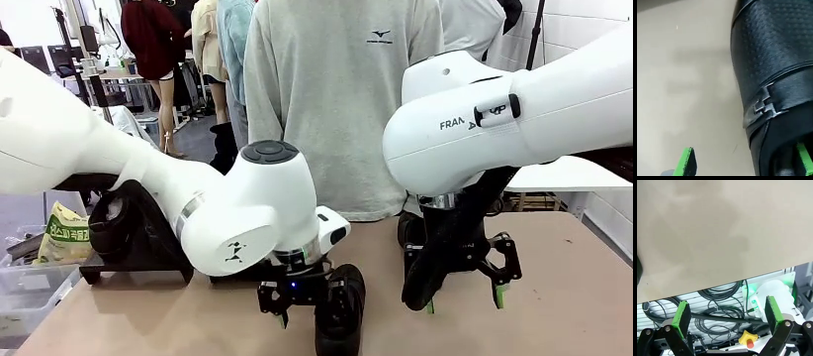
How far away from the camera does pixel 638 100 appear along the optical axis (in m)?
0.190

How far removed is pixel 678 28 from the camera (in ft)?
0.584

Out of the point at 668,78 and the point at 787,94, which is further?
the point at 668,78

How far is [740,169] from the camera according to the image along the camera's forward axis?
199 mm

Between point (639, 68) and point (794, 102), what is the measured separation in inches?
6.47

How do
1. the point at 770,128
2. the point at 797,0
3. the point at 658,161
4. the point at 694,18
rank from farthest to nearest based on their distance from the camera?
the point at 658,161 > the point at 694,18 > the point at 797,0 > the point at 770,128

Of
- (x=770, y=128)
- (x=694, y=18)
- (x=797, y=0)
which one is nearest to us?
(x=770, y=128)

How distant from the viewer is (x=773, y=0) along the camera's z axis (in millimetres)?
126

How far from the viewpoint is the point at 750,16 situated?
0.436 ft

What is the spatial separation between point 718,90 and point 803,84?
0.333 ft

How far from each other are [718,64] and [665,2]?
3.62 inches

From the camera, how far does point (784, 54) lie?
0.112 m

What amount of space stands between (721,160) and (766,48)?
0.460 ft

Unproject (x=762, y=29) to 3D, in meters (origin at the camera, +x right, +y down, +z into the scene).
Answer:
(0.027, -0.043, 0.125)

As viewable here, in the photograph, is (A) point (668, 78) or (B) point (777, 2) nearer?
(B) point (777, 2)

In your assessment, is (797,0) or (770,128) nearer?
(770,128)

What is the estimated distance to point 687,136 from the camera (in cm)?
19.4

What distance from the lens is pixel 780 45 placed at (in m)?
0.116

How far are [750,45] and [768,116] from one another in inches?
2.17

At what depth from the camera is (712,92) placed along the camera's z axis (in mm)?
186

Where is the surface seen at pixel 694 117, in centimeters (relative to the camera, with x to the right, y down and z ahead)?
(-3.3, 3.2, 19.1)

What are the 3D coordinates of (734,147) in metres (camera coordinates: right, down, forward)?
(0.011, 0.067, 0.195)

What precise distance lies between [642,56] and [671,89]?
0.051m
